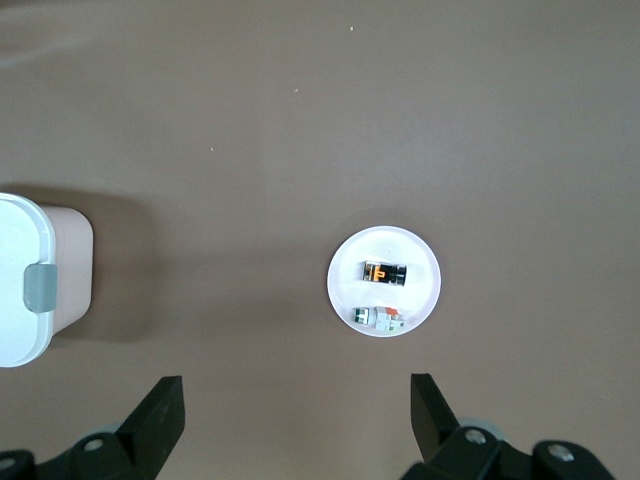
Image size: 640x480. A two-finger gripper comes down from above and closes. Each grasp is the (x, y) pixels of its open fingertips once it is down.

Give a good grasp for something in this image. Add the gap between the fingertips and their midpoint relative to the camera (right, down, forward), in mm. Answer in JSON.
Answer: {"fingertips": [[383, 286], [385, 258]], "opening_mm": 48, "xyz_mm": [103, 51, 643]}

